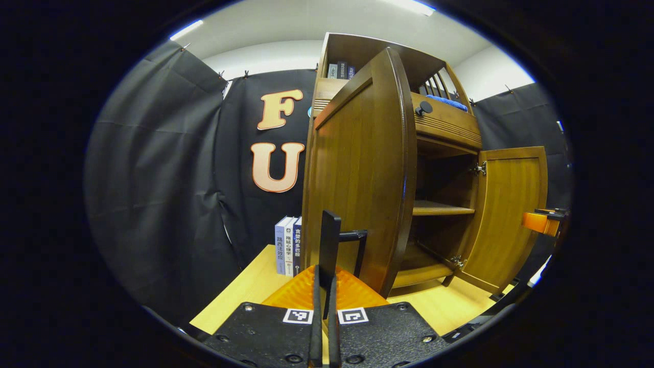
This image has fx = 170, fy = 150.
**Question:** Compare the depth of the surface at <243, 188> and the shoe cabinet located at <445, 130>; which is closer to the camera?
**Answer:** shoe cabinet located at <445, 130>

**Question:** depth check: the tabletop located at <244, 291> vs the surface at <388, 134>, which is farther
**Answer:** tabletop located at <244, 291>

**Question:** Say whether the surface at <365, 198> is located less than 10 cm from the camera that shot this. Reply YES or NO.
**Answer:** NO

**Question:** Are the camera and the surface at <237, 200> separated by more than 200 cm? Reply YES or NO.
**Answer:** NO

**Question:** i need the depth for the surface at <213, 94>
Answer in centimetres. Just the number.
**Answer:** 73.0

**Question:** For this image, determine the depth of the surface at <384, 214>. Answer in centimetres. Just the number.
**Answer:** 13.0

